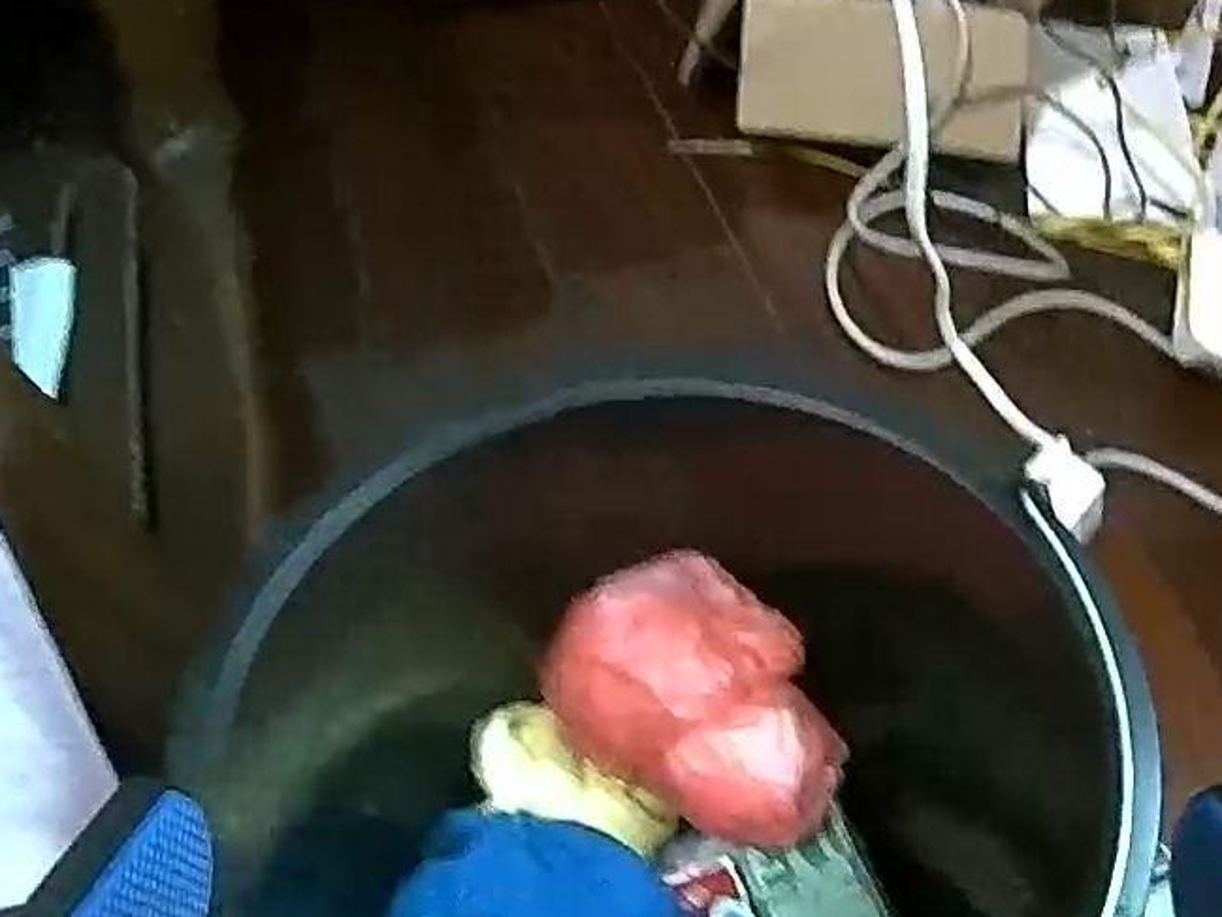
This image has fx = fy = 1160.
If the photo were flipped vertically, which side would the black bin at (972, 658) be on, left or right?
right
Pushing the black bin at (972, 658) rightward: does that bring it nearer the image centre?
no
